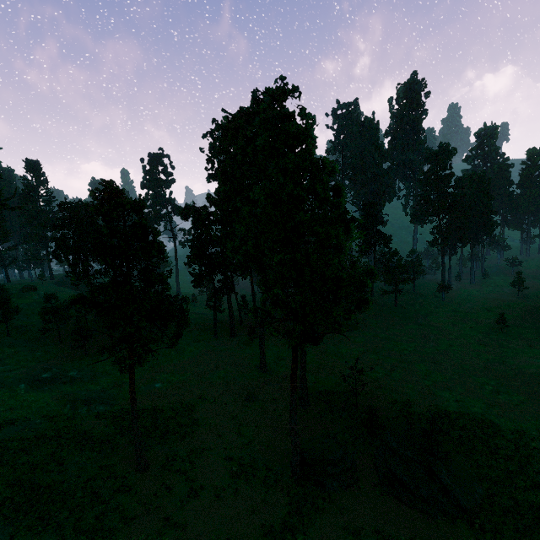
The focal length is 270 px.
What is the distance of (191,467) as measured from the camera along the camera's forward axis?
24.2 meters

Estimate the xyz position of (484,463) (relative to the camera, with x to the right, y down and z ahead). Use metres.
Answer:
(18.86, 17.01, 23.72)

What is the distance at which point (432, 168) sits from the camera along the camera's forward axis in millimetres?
68938

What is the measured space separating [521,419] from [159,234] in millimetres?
40651

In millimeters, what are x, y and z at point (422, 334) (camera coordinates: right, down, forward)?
(29278, 12409, 51906)

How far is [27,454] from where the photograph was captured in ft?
77.0

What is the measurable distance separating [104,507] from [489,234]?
9111 cm

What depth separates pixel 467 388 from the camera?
3428 cm

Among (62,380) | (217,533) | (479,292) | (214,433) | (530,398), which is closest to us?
(217,533)

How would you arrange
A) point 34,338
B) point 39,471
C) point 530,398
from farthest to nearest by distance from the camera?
point 34,338, point 530,398, point 39,471

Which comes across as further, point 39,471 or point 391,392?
point 391,392

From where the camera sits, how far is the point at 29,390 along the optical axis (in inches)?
1248

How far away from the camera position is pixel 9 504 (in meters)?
19.1

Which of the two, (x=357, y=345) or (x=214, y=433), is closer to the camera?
(x=214, y=433)

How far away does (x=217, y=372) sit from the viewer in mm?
40281

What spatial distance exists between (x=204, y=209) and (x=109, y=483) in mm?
41902

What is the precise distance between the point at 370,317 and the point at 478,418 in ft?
107

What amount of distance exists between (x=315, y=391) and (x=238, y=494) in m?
16.6

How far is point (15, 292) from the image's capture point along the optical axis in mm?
61250

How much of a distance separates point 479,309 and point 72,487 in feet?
243

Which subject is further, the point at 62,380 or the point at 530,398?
the point at 62,380

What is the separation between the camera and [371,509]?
20766 mm

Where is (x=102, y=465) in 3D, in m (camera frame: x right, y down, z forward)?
(-14.87, 17.34, 23.97)
